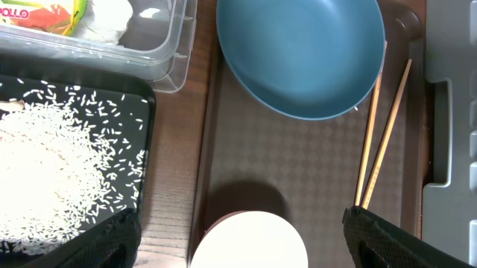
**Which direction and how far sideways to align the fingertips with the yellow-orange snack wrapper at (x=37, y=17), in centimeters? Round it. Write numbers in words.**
left: eighteen centimetres

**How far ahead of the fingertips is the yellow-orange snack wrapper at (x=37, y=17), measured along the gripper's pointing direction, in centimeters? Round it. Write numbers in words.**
seventeen centimetres

